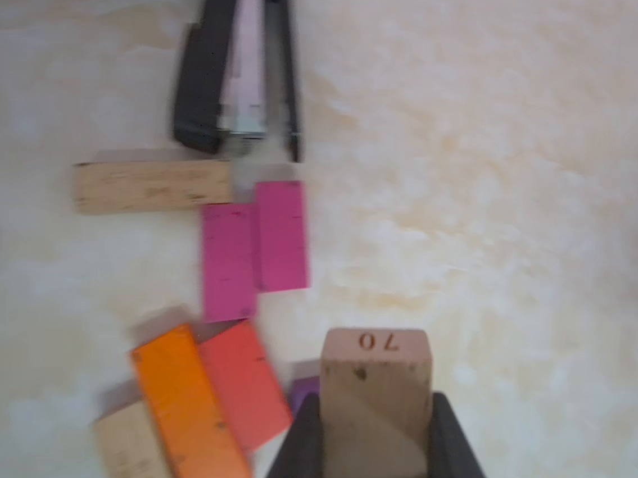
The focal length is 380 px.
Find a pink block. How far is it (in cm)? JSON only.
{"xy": [227, 220], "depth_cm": 21.2}
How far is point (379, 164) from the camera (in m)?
0.260
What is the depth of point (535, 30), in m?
0.319
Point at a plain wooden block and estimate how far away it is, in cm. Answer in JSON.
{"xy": [373, 363], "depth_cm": 8.4}
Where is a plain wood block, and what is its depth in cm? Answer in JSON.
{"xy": [114, 185], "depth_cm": 19.9}
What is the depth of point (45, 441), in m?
0.186
